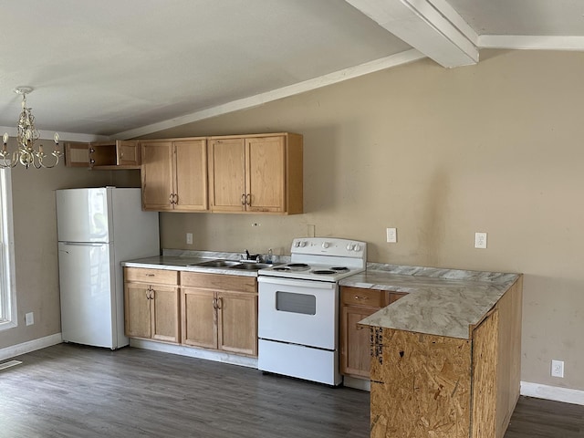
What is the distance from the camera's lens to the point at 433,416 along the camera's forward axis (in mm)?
2551

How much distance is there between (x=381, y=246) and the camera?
4586 mm

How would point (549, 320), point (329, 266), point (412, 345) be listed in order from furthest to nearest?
point (329, 266), point (549, 320), point (412, 345)

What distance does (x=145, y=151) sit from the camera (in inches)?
213

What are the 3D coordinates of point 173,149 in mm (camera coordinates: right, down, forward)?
(-1127, -666, 5250)

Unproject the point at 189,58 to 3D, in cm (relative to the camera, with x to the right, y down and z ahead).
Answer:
(-71, -110, 379)

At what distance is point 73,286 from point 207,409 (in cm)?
231

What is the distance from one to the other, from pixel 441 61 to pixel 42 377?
4.04 m

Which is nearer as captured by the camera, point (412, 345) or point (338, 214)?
point (412, 345)

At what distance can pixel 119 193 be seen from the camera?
528 cm

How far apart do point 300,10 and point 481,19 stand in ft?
3.90

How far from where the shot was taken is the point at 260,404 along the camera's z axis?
396 centimetres

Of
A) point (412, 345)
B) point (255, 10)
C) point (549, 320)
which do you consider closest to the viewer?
point (412, 345)

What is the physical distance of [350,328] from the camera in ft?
13.7

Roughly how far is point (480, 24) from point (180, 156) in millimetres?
2896

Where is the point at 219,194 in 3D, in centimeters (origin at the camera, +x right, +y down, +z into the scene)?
(-66, -22, 503)

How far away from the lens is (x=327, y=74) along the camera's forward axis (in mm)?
4668

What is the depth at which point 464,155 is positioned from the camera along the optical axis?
419 centimetres

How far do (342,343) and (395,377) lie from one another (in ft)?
5.25

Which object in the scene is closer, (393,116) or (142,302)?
(393,116)

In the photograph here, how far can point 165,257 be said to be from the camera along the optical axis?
5.66m

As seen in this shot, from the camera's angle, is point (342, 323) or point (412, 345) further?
point (342, 323)

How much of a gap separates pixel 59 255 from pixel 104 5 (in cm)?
340
